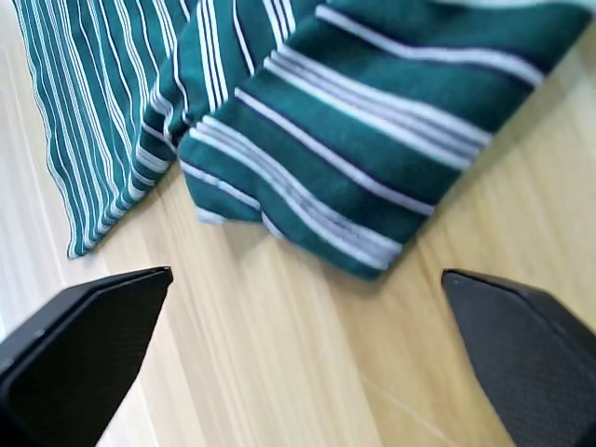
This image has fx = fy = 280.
**Question:** Compute the depth of the point at (468, 192) in camera coordinates.
**Answer:** The depth of the point at (468, 192) is 0.090 metres.

**Question:** Could you estimate how far the point at (507, 47) is from the camera?
**Answer:** The distance between the lens and the point at (507, 47) is 0.074 metres.

**Question:** With the point at (192, 120) as zero, what's the depth of the point at (137, 140)?
**Answer:** In this image, the point at (137, 140) is behind the point at (192, 120) by roughly 0.041 metres.

**Question:** In this picture, how far from the camera is the point at (22, 115)?
**Answer:** The point at (22, 115) lies at roughly 0.305 metres from the camera.

**Question:** what is distance of the point at (134, 60) to the camera
**Answer:** Measured from the camera, the point at (134, 60) is 0.175 metres away.

**Question:** So how far away from us is the point at (340, 353) in this picture?
**Answer:** Relative to the camera, the point at (340, 353) sits at a depth of 0.125 metres.

**Question:** How much distance lies between the point at (468, 192) and the point at (134, 60), point to point?
**Answer:** As the crow flies, the point at (468, 192) to the point at (134, 60) is 0.203 metres.

